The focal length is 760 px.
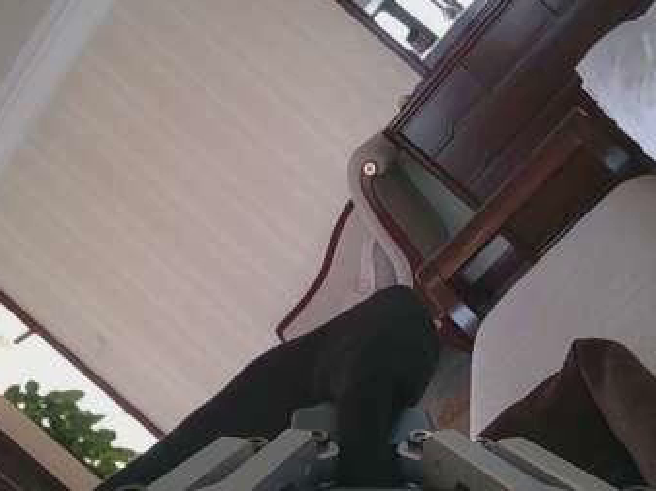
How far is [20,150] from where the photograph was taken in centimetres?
388.0

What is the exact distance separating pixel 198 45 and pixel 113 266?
1.222 metres

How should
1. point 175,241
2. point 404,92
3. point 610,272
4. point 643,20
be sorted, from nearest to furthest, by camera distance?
point 610,272 → point 643,20 → point 404,92 → point 175,241

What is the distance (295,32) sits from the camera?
136.68 inches

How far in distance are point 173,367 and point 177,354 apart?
83 millimetres

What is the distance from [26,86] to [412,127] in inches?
78.75

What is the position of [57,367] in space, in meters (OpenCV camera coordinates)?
(-1.513, 0.683, 4.223)

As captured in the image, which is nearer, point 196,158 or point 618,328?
point 618,328

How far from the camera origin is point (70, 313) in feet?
13.280

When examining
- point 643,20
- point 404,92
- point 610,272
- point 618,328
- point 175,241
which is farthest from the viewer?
point 175,241

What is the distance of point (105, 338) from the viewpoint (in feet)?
13.268

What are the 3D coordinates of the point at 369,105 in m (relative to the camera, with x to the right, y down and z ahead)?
(0.189, -0.641, 3.491)

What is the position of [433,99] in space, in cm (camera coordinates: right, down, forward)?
(41.1, -56.9, 297.4)

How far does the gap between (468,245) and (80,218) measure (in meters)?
2.795

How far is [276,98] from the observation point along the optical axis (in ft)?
11.701

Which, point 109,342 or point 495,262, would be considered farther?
point 109,342

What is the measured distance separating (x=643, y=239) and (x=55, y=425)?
394.9 centimetres

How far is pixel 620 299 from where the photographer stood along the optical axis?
1.024m

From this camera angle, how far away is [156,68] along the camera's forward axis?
11.952 ft

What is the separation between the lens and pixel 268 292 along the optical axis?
3806 mm

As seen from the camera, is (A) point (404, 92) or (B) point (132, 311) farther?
(B) point (132, 311)

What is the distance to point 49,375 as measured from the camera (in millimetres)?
4254

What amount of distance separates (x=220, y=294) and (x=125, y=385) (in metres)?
0.783
